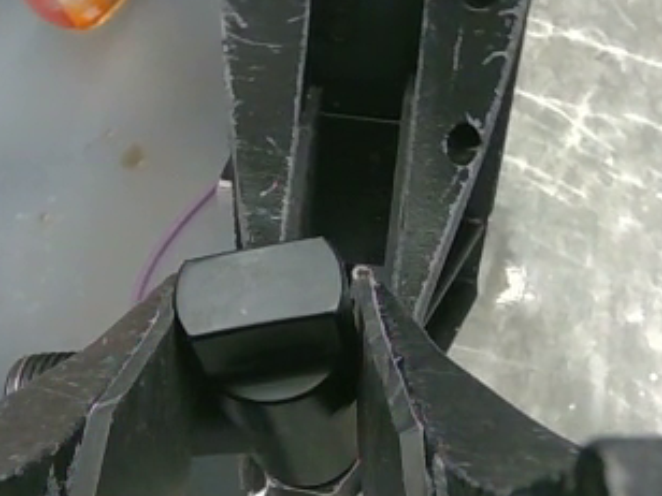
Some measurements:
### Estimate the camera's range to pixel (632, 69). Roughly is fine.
54 centimeters

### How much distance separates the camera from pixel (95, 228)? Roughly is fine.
59 centimeters

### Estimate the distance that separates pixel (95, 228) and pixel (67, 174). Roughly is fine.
6 centimeters

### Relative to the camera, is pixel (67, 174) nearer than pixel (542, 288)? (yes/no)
no

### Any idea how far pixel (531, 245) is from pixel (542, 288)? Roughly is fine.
3 centimeters

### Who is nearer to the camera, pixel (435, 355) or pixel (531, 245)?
pixel (435, 355)

